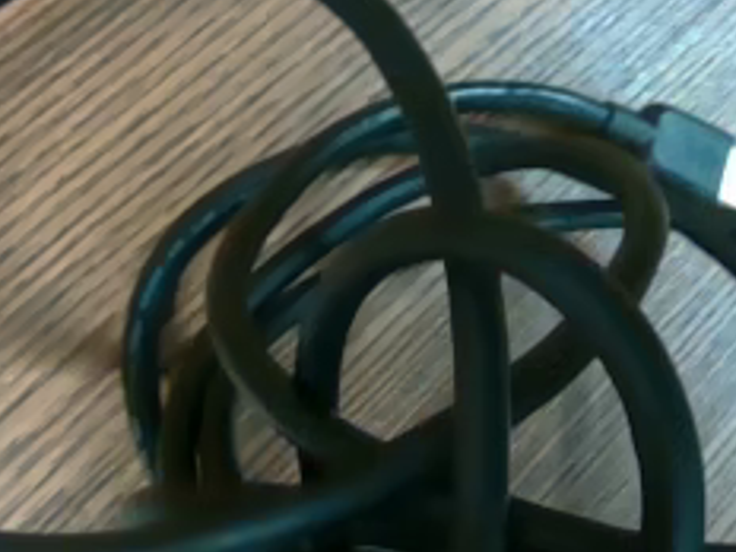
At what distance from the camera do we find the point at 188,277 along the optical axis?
17.8 cm

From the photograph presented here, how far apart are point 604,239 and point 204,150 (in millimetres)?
76

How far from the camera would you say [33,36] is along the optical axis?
0.583 ft

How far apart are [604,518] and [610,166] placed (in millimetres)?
72

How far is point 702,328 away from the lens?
0.204 meters

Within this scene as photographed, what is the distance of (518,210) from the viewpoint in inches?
7.54

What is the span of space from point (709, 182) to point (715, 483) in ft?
0.199

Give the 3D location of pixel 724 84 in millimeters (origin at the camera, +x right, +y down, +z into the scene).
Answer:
(75, -40, 212)

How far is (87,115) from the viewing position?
178 millimetres

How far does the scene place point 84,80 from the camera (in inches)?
7.04

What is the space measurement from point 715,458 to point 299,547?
4.75 inches

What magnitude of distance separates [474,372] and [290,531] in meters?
0.026

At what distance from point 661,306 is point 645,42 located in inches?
2.13

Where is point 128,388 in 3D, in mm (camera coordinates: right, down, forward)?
(-38, 18, 171)

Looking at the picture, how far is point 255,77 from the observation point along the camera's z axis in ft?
0.612

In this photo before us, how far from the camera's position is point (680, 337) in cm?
20.2

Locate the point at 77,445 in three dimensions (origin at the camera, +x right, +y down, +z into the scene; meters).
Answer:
(-0.046, 0.028, 0.171)

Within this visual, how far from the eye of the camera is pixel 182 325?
17.7cm
